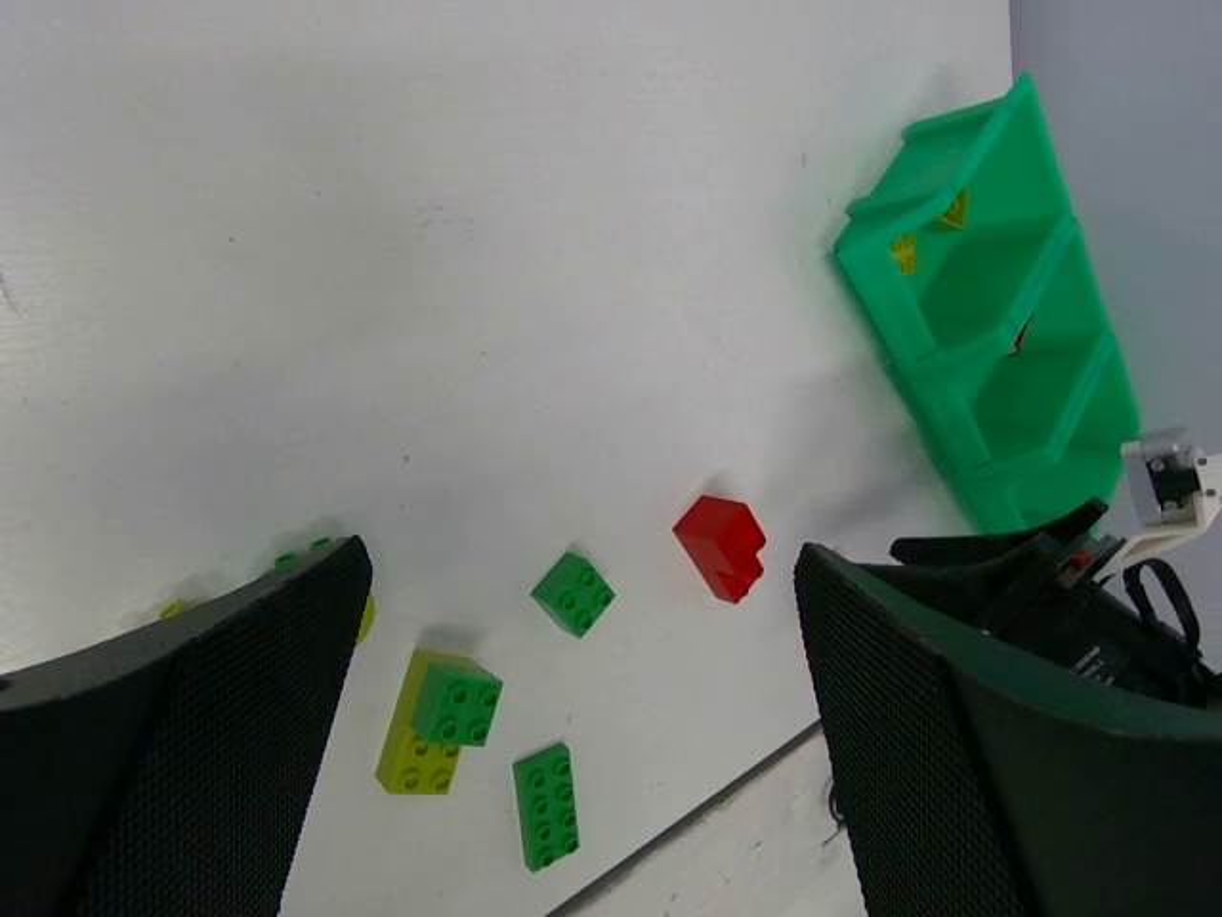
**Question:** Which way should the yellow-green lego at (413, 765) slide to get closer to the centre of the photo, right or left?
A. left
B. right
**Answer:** B

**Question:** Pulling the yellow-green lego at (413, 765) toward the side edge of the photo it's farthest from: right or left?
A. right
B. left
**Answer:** A

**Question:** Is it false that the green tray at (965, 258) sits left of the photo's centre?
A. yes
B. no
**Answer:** A

